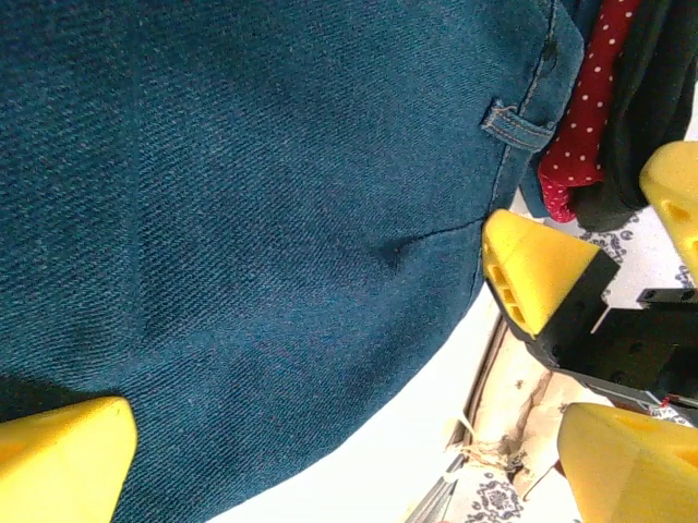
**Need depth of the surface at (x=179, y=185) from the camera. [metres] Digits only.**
0.092

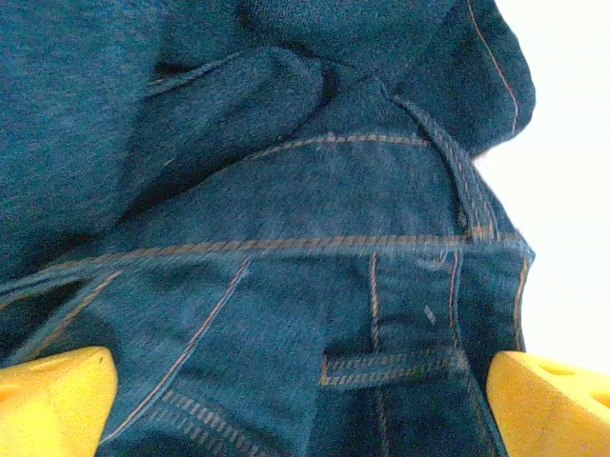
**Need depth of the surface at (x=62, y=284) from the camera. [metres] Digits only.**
0.080

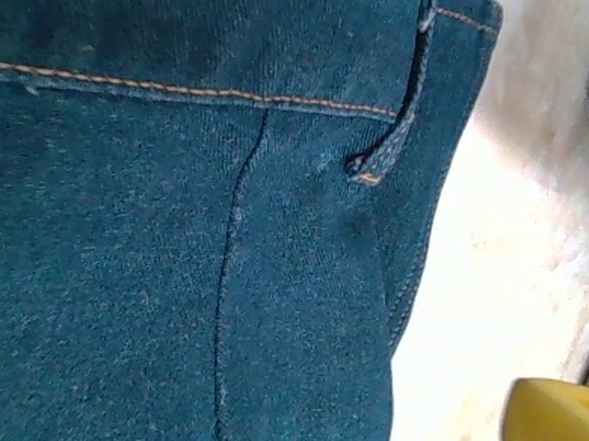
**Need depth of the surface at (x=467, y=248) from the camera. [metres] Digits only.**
0.329

